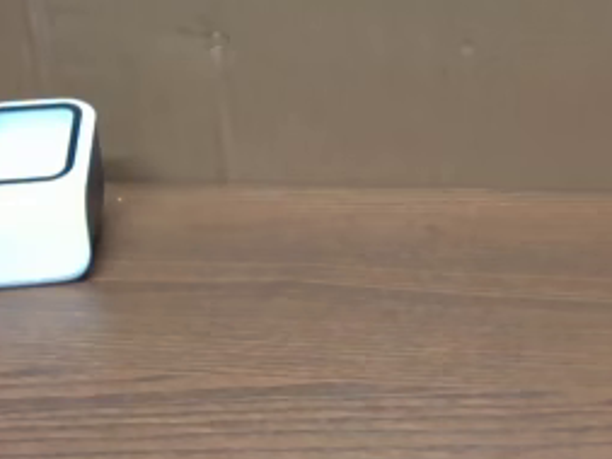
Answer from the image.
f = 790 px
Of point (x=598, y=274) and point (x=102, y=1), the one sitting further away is point (x=102, y=1).
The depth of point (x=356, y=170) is 63.8 centimetres.
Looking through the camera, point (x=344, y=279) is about 50.9 centimetres away.
